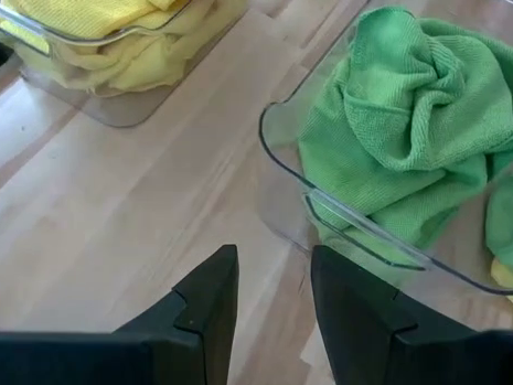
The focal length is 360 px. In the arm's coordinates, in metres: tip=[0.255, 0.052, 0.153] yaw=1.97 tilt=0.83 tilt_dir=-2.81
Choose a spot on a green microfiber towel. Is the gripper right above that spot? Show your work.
Green microfiber towel: at (412, 136)
Going straight down, the gripper lands at: (245, 334)
Gap right in the picture ≈ 0.112 m
Gap up in the picture ≈ 0.123 m
Picture right, in the arm's axes = (cos(yaw), sin(yaw)) = (cos(1.97), sin(1.97)) = (-0.389, 0.921)
Picture up, in the arm's axes = (-sin(yaw), cos(yaw)) = (-0.921, -0.389)
Move = gap right × picture right + gap up × picture up = 0.112 × (-0.389, 0.921) + 0.123 × (-0.921, -0.389) = (-0.157, 0.055) m
New position = tip + move = (0.255, 0.052) + (-0.157, 0.055) = (0.098, 0.107) m
Length of the move = √((-0.157)² + 0.055²) = 0.166 m
Lined up (within 0.02 m)? 0.166 ≥ 0.02, so no
